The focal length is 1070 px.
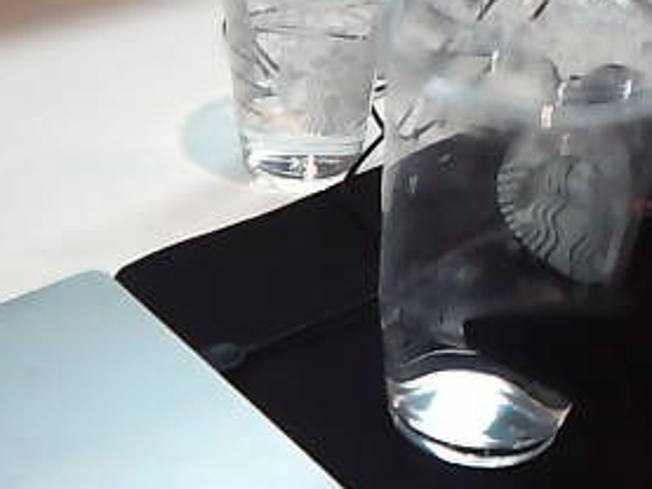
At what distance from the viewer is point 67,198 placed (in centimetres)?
50.8

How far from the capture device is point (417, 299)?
0.33 meters

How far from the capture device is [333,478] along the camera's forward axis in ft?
1.11

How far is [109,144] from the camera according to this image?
553 mm

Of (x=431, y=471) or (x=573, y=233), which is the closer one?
(x=573, y=233)

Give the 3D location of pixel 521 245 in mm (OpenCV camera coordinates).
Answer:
(56, 0, 305)

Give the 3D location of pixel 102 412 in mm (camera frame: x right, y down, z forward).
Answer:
(-76, 57, 360)

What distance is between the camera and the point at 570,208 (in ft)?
0.97

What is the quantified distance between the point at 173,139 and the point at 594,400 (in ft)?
1.00

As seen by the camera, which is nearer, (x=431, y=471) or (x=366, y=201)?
(x=431, y=471)

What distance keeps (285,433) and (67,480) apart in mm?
80

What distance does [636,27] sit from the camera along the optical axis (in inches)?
12.32

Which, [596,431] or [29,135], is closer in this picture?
[596,431]

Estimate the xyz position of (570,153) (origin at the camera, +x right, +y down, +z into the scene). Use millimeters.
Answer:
(65, -24, 285)

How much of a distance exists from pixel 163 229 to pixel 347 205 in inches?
3.39

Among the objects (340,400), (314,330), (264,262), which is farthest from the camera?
(264,262)

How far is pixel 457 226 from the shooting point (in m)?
0.31

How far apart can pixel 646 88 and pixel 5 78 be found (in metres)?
0.41

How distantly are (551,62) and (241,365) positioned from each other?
0.560ft

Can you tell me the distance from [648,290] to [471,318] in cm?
5.2

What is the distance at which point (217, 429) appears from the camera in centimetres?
35.6

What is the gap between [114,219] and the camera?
1.627 feet

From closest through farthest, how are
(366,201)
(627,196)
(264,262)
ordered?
(627,196) → (264,262) → (366,201)
